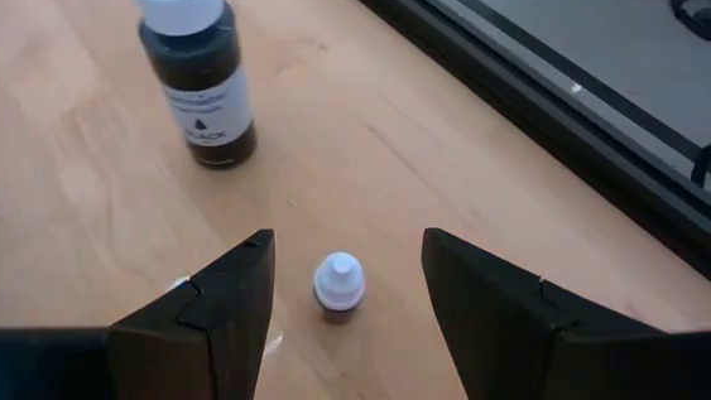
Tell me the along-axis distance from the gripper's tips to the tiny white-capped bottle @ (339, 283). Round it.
Approximately 3 centimeters.
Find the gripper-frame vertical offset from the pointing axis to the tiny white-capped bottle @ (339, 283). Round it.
In the gripper frame, the vertical correction needed to align with the tiny white-capped bottle @ (339, 283) is 4 centimeters down.
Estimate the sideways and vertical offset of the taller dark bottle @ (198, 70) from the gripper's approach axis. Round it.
In the gripper frame, pointing the fingers straight at the taller dark bottle @ (198, 70) calls for a shift of 5 centimeters left and 4 centimeters up.
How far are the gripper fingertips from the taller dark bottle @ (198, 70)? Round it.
About 8 centimeters from the taller dark bottle @ (198, 70).
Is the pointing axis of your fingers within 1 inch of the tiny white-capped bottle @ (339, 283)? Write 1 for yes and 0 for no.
0
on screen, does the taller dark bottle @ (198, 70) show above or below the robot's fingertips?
In the photo, the taller dark bottle @ (198, 70) is above the robot's fingertips.
